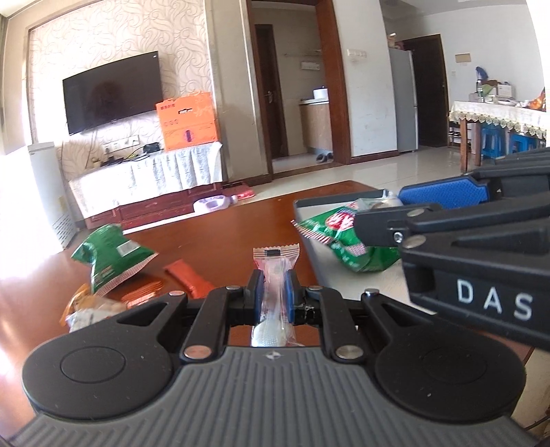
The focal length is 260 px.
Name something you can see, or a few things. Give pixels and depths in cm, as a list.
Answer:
- dark tv (112, 91): 168.0 cm
- orange box (187, 120): 171.6 cm

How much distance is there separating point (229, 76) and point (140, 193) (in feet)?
4.247

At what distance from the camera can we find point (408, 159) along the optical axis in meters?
2.861

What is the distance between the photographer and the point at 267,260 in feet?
0.553

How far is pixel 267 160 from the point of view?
248.3 centimetres

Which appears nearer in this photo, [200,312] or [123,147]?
[200,312]

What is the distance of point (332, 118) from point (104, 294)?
9.798 feet

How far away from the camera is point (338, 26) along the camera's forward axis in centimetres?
225.7

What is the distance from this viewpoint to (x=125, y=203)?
5.713ft

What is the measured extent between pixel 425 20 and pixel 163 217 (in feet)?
17.188

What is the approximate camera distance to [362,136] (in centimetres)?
284.1

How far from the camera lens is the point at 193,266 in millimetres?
364

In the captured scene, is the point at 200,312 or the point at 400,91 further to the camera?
the point at 400,91

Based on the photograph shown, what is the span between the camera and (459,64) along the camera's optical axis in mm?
2930

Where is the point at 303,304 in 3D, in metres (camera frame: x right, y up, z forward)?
(0.012, -0.039, 0.105)

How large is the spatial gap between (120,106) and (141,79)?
0.953 feet

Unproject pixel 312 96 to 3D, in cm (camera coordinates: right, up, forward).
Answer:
(60.6, 186.2, 372.6)

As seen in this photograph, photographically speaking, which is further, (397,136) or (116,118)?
(397,136)
